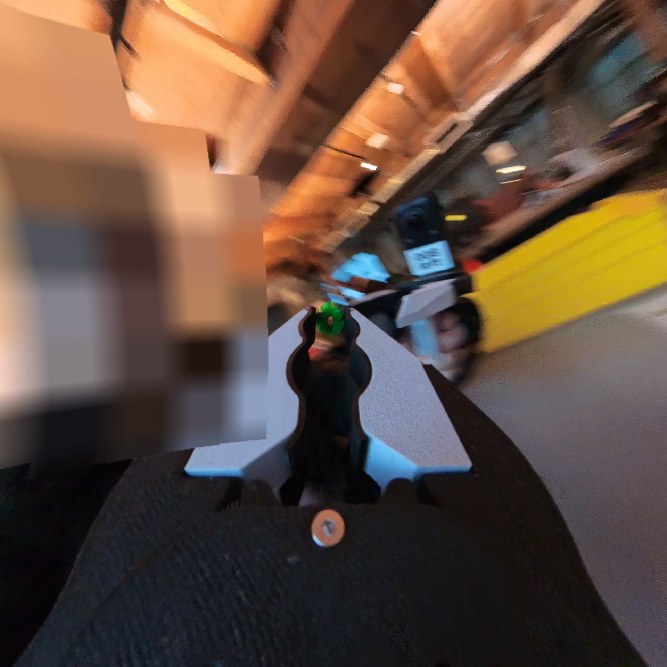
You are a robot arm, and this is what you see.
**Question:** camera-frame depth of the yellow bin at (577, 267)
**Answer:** 365 millimetres.

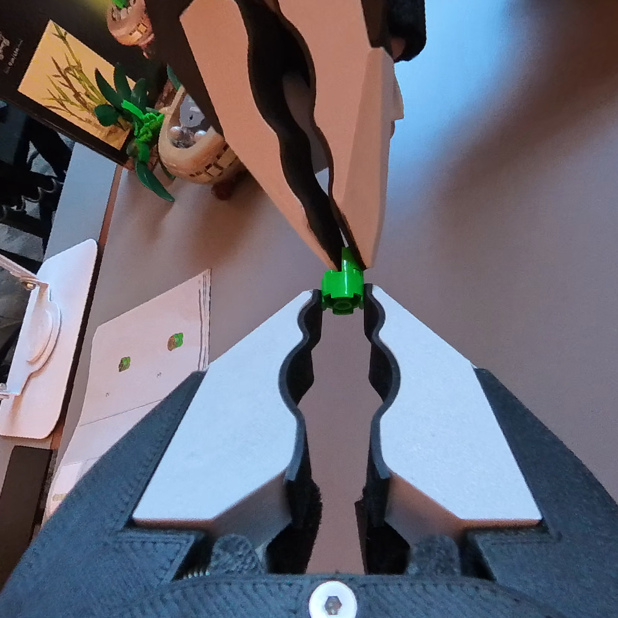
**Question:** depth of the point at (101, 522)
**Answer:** 66 millimetres.

